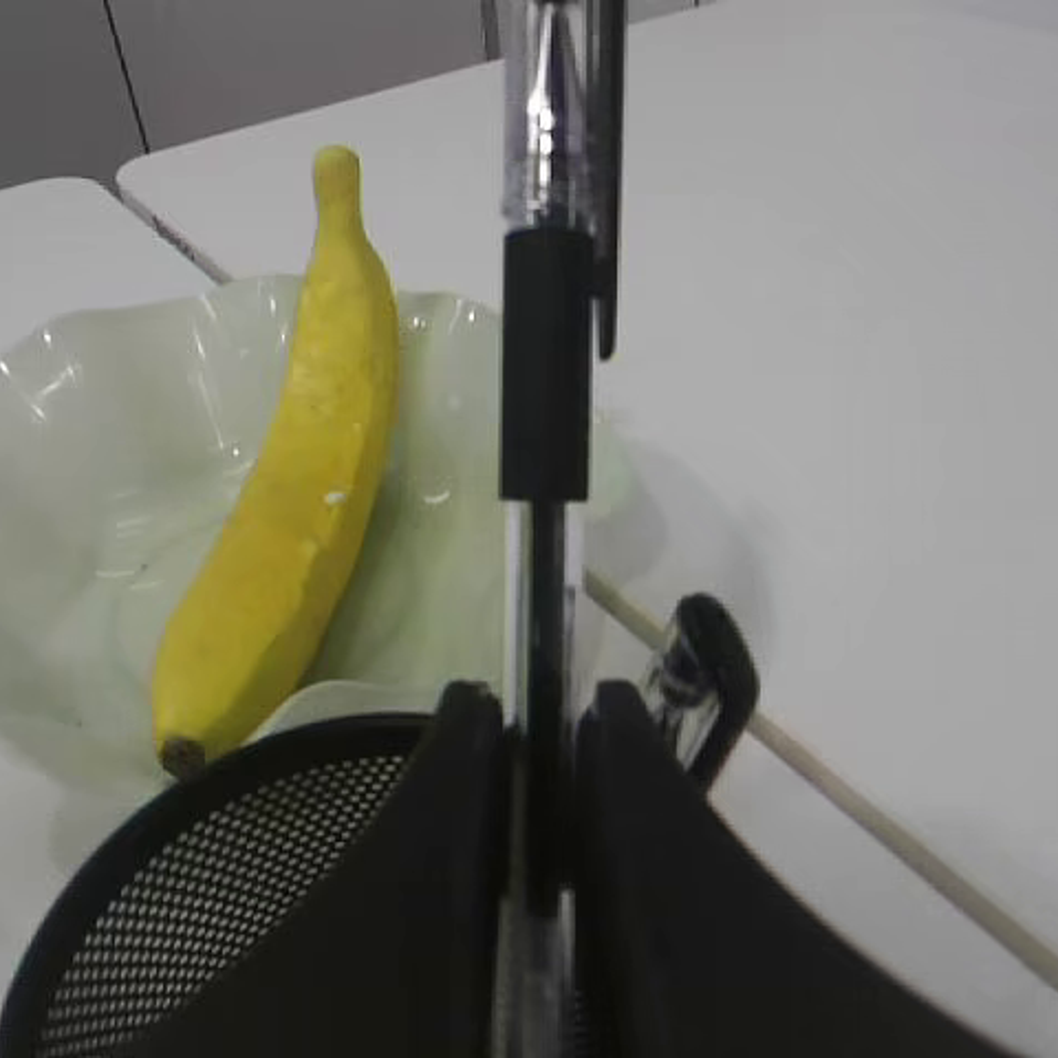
To put the black grip located at x=547, y=329 where the banana located at x=243, y=633 is, should it go right or left in the photo? Return JSON.

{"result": "left"}

Against the banana located at x=243, y=633 as a reference, what is the depth of the black grip located at x=547, y=329 relative to the camera? Answer farther or closer. Return JSON.

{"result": "closer"}

Looking from the banana located at x=243, y=633 in the image, is the black grip located at x=547, y=329 up or down? Return JSON.

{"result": "up"}

